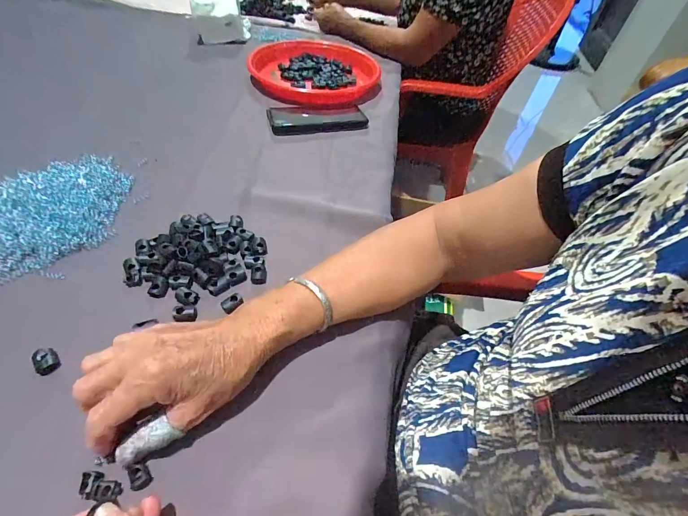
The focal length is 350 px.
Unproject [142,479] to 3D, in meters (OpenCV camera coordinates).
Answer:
(-0.140, 0.154, 0.240)

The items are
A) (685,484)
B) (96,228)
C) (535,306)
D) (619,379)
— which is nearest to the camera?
(685,484)

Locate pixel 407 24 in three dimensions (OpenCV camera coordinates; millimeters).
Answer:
(144, -528, 779)

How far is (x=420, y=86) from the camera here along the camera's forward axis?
2.620 ft

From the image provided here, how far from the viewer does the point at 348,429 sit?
0.28 meters

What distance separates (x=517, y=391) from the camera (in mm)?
232

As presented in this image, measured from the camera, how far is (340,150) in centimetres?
55.3

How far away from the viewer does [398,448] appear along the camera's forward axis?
29.1cm

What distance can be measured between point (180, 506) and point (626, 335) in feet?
0.98

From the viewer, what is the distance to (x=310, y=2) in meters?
1.02

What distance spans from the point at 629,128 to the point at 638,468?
191 mm

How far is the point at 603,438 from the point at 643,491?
0.02m

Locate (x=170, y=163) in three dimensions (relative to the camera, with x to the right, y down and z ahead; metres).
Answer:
(-0.556, -0.304, 1.105)

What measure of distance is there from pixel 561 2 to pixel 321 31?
0.65 m

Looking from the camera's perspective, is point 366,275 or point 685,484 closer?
point 685,484

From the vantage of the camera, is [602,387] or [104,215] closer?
[602,387]

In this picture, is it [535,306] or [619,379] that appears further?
[535,306]

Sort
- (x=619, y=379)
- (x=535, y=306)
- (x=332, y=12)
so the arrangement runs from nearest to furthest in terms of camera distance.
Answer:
(x=619, y=379), (x=535, y=306), (x=332, y=12)

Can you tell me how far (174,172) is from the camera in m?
1.10

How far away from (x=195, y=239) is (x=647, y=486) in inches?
15.22

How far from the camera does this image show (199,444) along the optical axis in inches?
10.35

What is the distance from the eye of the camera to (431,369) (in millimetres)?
340

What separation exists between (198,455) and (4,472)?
480mm
